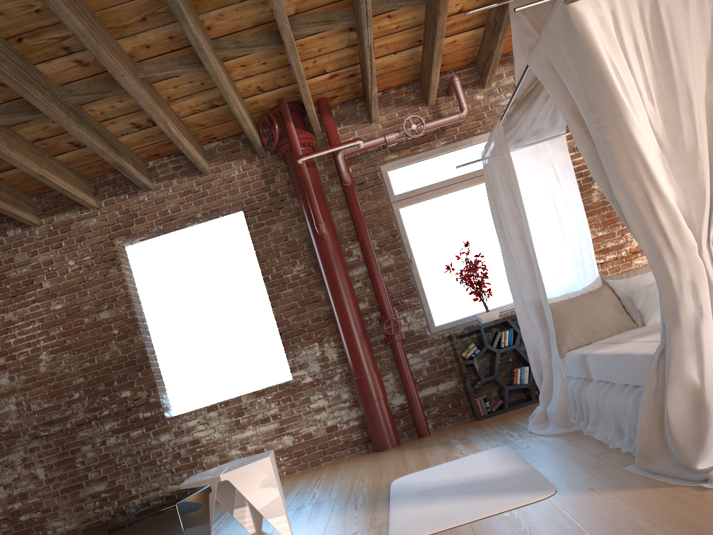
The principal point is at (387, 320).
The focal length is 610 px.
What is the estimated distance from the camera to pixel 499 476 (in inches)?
136

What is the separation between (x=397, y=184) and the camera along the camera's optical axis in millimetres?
6200

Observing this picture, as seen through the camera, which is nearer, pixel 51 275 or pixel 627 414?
pixel 627 414

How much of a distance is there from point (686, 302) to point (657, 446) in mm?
657

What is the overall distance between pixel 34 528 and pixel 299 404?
282 centimetres

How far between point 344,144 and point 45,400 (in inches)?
150

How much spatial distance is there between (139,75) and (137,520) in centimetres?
330

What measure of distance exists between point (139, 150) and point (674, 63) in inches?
191

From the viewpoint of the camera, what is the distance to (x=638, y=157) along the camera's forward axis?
2533mm

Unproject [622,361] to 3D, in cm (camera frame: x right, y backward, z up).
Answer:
(127, -331, -22)

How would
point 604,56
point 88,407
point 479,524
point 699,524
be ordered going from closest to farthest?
point 699,524
point 604,56
point 479,524
point 88,407

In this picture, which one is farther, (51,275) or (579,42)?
(51,275)

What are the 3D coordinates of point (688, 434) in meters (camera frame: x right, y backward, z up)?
(1.22, -2.49, -0.46)

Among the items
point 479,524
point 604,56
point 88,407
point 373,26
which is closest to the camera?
point 604,56

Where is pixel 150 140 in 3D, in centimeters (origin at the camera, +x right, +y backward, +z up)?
(-220, -570, 167)

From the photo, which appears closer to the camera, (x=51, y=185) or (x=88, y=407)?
(x=51, y=185)

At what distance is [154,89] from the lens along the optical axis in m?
4.87

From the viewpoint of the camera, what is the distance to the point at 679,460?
254cm

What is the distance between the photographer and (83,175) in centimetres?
597

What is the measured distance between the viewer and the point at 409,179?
6202mm

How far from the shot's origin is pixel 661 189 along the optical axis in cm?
251

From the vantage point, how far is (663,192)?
8.22 feet

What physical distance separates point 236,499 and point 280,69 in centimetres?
351
